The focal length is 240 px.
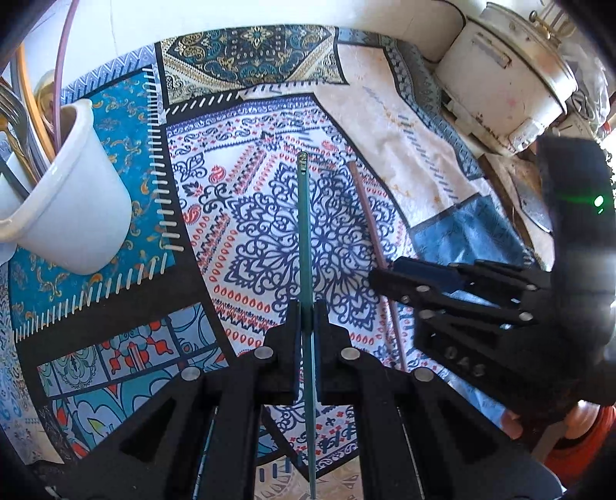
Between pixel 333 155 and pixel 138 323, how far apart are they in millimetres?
214

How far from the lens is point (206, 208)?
0.534 ft

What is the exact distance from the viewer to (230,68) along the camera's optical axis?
8.66 inches

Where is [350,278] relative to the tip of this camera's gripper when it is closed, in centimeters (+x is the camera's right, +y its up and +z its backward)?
(3.1, 1.2, -3.9)

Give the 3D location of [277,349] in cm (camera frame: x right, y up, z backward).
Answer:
(-1.2, -3.8, -8.3)

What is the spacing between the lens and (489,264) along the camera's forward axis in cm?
13.8

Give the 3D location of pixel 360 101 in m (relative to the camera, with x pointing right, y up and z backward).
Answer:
(0.068, 0.191, -0.260)

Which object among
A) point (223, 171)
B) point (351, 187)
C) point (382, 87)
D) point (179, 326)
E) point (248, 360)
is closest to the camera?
point (248, 360)

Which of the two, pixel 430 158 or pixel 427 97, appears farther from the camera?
pixel 427 97

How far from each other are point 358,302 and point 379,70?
0.354 metres

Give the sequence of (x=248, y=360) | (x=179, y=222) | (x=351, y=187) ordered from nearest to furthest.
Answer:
(x=248, y=360) → (x=179, y=222) → (x=351, y=187)

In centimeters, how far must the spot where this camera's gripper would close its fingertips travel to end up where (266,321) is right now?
3.4

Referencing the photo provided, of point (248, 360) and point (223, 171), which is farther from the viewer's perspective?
point (223, 171)

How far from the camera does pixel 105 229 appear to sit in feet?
0.367

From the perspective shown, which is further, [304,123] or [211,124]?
[304,123]

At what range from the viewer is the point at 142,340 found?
0.392 ft

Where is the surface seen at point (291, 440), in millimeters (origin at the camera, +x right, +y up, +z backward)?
(-11, -129, -120)

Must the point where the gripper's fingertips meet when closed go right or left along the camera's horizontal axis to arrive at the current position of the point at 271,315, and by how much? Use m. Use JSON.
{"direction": "left", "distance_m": 0.024}

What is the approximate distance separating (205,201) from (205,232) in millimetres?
25

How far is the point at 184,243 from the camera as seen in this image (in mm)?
150

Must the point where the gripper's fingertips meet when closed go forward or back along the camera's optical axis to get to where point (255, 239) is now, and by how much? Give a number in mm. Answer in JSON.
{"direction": "forward", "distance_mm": 34}

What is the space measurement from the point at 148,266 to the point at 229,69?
250 mm

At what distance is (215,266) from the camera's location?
151 millimetres

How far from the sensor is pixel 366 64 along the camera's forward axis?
280 millimetres

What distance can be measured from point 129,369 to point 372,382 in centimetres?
15.3

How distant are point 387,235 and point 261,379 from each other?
0.155m

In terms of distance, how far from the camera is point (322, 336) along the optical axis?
9.2 cm
